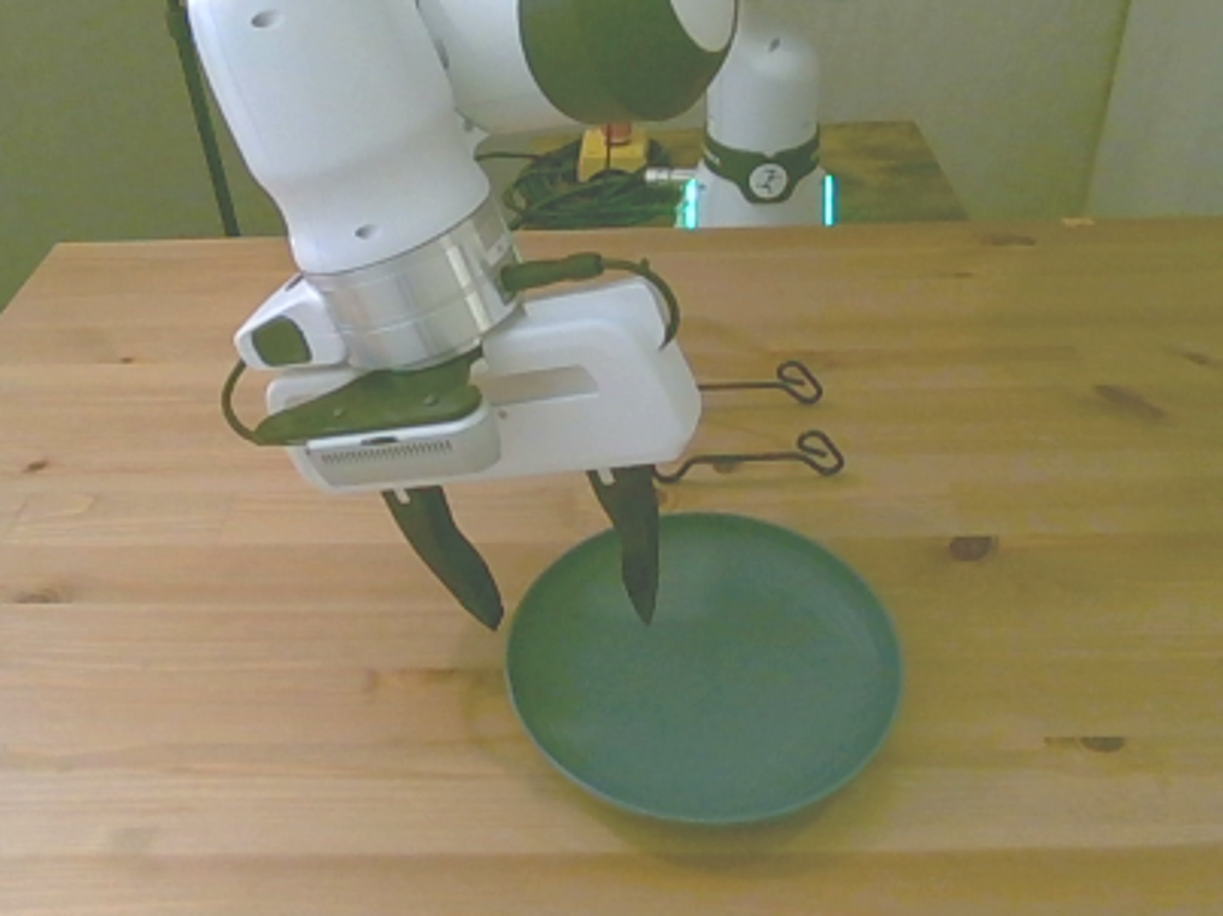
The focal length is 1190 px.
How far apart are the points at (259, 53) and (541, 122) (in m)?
0.124
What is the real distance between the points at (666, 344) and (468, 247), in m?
0.093
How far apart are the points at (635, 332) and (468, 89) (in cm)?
12.3
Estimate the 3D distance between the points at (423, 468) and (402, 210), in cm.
14.2
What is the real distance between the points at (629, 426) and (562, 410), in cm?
3.0
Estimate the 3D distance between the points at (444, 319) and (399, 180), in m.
0.060
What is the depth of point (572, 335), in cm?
48.1
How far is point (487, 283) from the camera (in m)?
0.484
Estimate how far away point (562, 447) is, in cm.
51.3
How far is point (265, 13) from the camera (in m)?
0.424
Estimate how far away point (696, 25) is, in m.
0.456
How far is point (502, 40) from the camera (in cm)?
47.2
